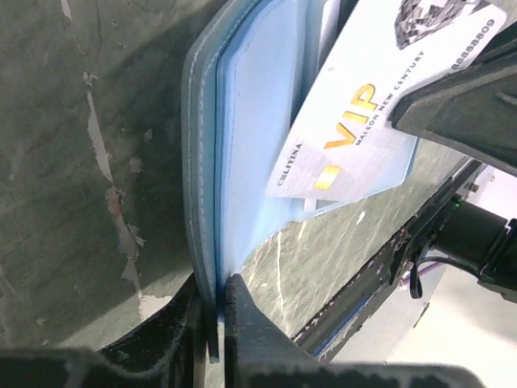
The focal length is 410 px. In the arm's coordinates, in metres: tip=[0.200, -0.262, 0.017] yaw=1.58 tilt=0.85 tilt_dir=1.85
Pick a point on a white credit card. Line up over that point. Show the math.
White credit card: pixel (410, 41)
Where the gripper would land: (189, 258)
Gap right in the picture ≈ 0.069 m
Gap up in the picture ≈ 0.072 m
Picture right, in the arm's axes = (cos(yaw), sin(yaw)) = (cos(1.58), sin(1.58)) = (-0.009, 1.000)
Picture up, in the arm's axes = (-sin(yaw), cos(yaw)) = (-1.000, -0.009)
Move = gap right × picture right + gap up × picture up = 0.069 × (-0.009, 1.000) + 0.072 × (-1.000, -0.009) = (-0.073, 0.068) m
Target = tip + move = (0.200, -0.262) + (-0.073, 0.068) = (0.127, -0.194) m
Length of the move = √((-0.073)² + 0.068²) = 0.100 m
Lined up before moving (within 0.02 m)? 0.100 ≥ 0.02, so no
